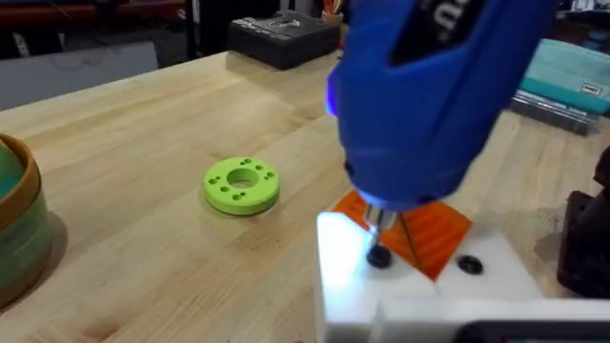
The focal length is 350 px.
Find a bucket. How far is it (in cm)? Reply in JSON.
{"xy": [17, 229], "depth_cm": 25.6}
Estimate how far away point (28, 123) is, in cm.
47.7
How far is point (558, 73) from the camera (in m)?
0.67
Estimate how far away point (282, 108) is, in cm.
60.2
